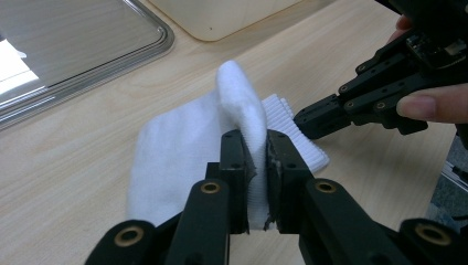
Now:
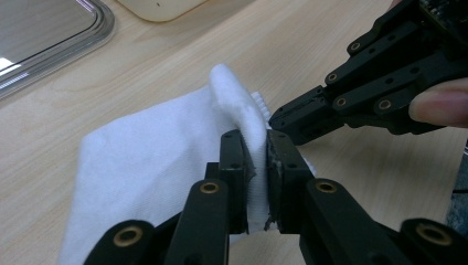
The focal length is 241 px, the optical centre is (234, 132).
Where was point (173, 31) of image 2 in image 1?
[218, 49]
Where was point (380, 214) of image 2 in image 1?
[377, 199]
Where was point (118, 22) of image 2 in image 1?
[176, 39]
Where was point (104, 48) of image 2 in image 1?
[166, 57]
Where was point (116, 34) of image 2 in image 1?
[175, 48]
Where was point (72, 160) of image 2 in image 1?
[145, 136]
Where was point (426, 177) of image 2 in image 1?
[415, 176]
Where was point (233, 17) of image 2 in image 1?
[264, 42]
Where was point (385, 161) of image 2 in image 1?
[382, 161]
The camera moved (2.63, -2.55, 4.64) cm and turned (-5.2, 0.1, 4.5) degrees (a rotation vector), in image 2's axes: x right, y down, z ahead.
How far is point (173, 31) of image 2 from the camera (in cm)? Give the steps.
In image 1: (218, 49)
Lens distortion: small
With the camera's turn undone = (218, 49) rotated by (5.2, -0.1, -4.5) degrees = (209, 25)
Shift in x = 209 - 173 = 36 px
Pixels from centre = 209 - 234 = -25 px
Depth = (focal length × move right - pixels from centre × move ahead) / shift = (241 × 2.63 - (-25) × 4.64) / 36 = (633.83 - (-116)) / 36 = 749.83 / 36 = 20.8 cm
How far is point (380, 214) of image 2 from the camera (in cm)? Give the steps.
In image 1: (377, 199)
Lens distortion: small
With the camera's turn undone = (377, 199) rotated by (5.2, -0.1, -4.5) degrees = (378, 165)
Shift in y = 165 - 214 = -49 px
Pixels from centre = 165 - 132 = 33 px
Depth = (focal length × move down - pixels from centre × move ahead) / shift = (241 × (-2.55) - 33 × 4.64) / (-49) = (-614.55 - 153.12) / (-49) = -767.67 / (-49) = 15.7 cm
